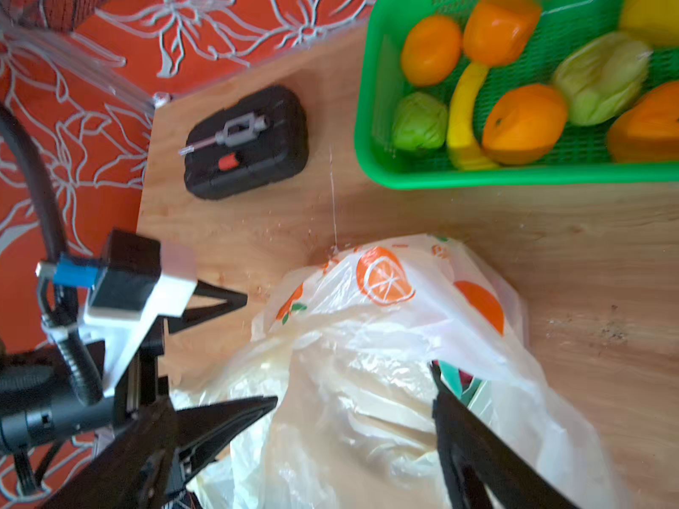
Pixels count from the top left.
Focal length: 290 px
distance from the green basket at [481, 177] to the black tool case at [247, 141] ... 0.351 m
the surface at [9, 376] ↔ the surface at [418, 75] distance ... 0.480 m
farther of the green basket at [481, 177] and the black tool case at [247, 141] ... the black tool case
depth reading for the surface at [162, 470] ... 0.081 m
the surface at [412, 24] camera distance ... 0.391 m
line length the surface at [162, 470] to the surface at [412, 114] ... 0.375 m
viewer distance to the surface at [418, 75] ... 0.388 m
depth to the surface at [345, 127] ... 0.467 m
